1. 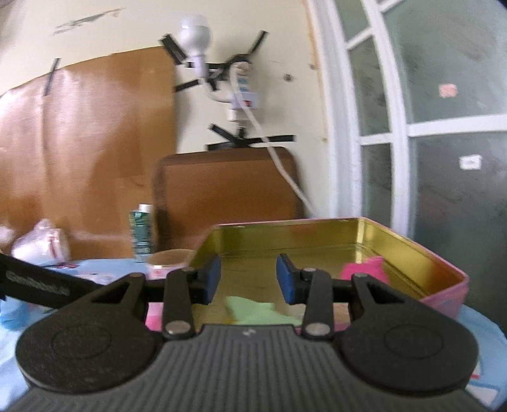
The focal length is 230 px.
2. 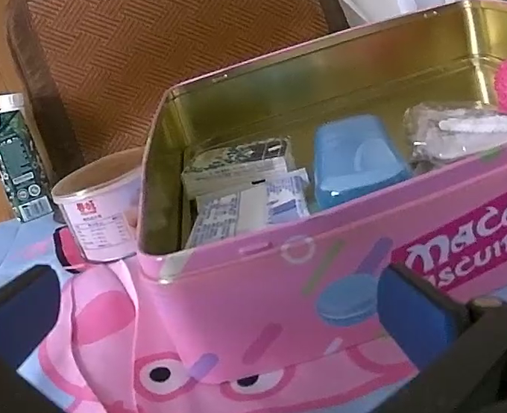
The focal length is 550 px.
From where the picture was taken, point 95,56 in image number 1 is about 47 centimeters away.
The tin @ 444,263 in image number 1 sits 19 centimeters from the camera.
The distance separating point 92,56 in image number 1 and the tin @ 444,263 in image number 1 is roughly 87 centimeters.
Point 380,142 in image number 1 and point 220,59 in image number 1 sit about 46 centimeters from each other.
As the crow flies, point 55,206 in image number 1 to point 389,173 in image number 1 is 87 centimeters.
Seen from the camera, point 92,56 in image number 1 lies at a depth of 47 centimeters.
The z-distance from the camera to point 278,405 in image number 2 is 22 centimeters.
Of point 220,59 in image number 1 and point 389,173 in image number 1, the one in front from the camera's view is point 389,173 in image number 1.
